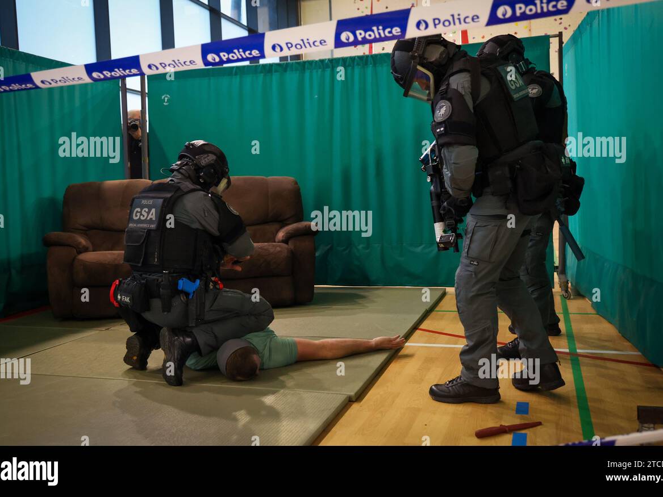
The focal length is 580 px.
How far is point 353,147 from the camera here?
21.1 feet

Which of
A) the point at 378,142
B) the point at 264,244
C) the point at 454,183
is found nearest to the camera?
the point at 454,183

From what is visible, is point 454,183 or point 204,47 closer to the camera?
point 454,183

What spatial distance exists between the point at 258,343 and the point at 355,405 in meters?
0.74

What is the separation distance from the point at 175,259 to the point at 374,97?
3.93 metres

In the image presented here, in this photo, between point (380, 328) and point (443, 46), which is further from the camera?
point (380, 328)

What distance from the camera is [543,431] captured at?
2.41 m

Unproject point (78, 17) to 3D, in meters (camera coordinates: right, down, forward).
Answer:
(-2.83, -2.58, 6.53)

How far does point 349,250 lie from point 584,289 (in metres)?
2.50

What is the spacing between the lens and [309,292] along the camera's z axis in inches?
213

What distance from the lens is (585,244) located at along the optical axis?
524 cm

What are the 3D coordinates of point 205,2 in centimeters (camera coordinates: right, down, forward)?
(-202, -395, 937)

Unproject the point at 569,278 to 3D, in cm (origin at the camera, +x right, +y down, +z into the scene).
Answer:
(247, 31, 599)

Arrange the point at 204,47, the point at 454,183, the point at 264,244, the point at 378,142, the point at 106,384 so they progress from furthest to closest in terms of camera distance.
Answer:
the point at 378,142 > the point at 264,244 > the point at 204,47 > the point at 106,384 > the point at 454,183

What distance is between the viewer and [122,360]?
12.0ft

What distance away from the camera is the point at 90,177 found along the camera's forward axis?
6.32 metres

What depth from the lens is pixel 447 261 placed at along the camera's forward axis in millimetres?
6241

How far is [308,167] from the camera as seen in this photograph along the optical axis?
6.56 m

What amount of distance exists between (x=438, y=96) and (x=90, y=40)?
5.52 metres

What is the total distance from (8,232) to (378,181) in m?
3.67

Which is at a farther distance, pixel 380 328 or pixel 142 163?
pixel 142 163

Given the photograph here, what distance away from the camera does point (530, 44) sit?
18.8 ft
